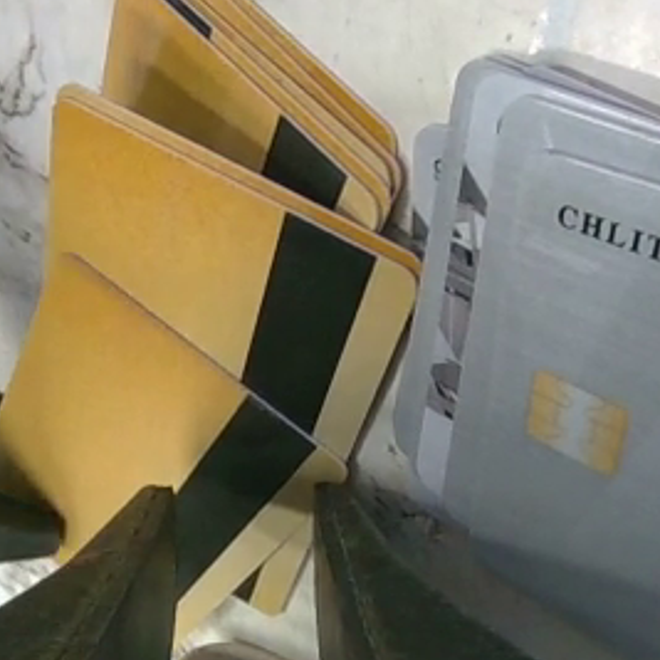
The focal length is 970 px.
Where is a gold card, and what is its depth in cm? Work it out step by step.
Position in the image: (114, 409)
Edge pixels: (16, 368), (262, 559)
Apparent size = √((262 - 16)² + (559 - 368)²) = 311 px
Real size ≈ 5.3 cm
Distance = focal length × real size / apparent size = 970 × 5.3 / 311 = 16.5 cm
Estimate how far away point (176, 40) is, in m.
0.13
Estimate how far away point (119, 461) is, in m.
0.17
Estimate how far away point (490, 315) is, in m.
0.10
